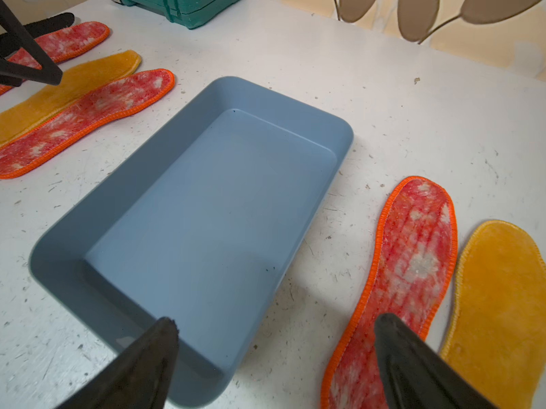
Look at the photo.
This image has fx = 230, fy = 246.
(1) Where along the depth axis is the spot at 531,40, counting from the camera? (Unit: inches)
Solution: The camera is 13.8 inches from the spot at 531,40.
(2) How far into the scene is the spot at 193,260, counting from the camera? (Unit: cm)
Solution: 21.7 centimeters or so.
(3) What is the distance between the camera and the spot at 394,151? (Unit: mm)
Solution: Maybe 294 millimeters.
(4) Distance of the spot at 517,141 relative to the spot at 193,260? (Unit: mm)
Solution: Estimated: 435 millimeters.
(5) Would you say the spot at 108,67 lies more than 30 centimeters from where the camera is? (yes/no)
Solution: Yes.
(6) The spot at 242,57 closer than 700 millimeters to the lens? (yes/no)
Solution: Yes.
